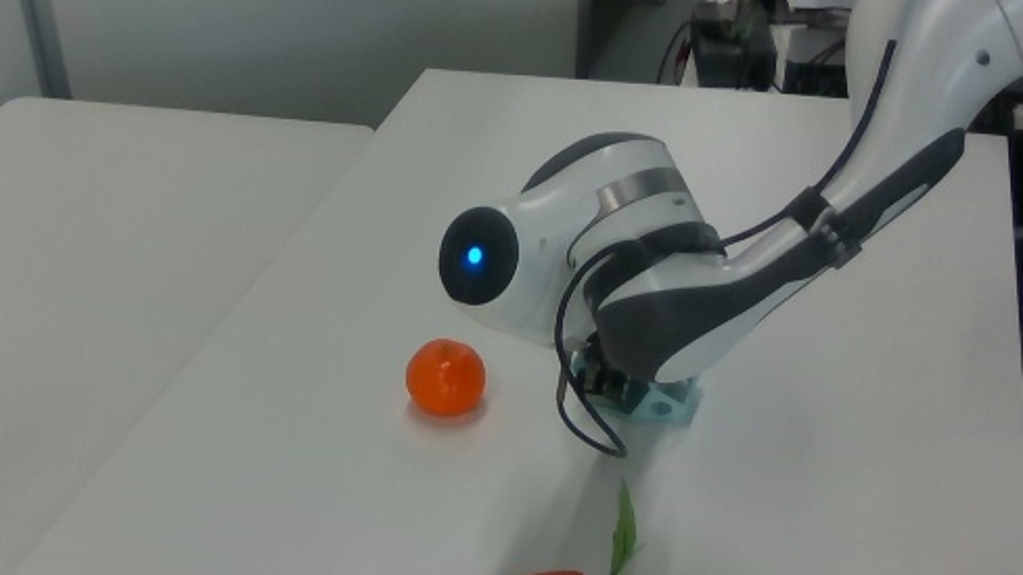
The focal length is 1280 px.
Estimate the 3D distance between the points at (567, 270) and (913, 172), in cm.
23.3
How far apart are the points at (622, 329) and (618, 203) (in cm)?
8.5
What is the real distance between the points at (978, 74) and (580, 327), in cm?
31.7
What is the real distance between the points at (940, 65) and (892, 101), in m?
0.033
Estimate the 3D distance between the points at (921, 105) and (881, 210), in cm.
6.6
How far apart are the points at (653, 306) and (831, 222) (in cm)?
12.1
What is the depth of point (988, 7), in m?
0.762
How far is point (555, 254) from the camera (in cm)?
88.5
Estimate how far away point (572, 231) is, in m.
0.873
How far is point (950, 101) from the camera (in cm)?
78.2
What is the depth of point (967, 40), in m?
0.770
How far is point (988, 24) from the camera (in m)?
0.765
